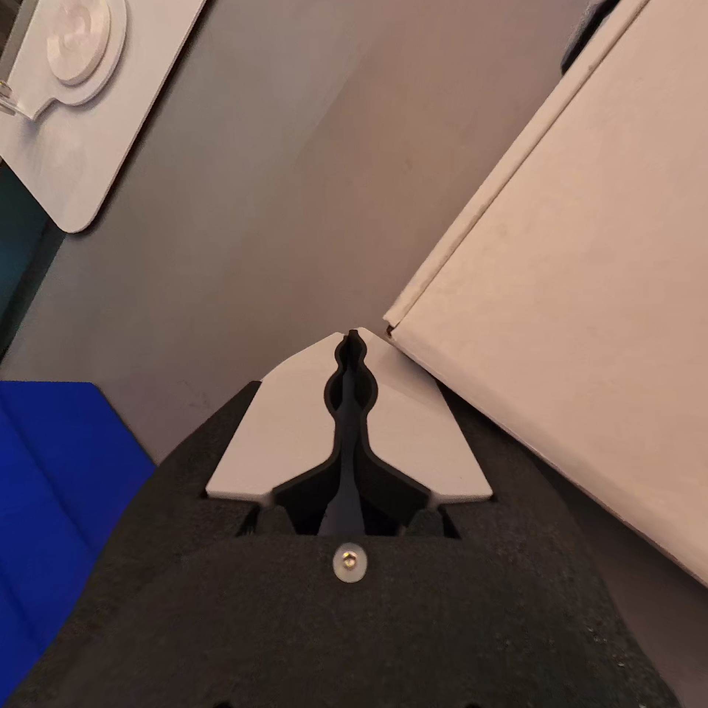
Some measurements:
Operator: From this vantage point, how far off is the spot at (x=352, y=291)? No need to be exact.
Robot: 6in
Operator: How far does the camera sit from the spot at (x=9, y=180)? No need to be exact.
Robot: 10in
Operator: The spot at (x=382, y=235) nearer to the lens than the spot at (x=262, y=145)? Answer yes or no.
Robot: Yes
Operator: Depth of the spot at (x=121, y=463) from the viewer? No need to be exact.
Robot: 7in
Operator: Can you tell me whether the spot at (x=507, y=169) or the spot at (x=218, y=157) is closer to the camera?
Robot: The spot at (x=507, y=169)
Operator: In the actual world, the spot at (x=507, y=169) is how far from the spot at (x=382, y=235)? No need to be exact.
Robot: 3in
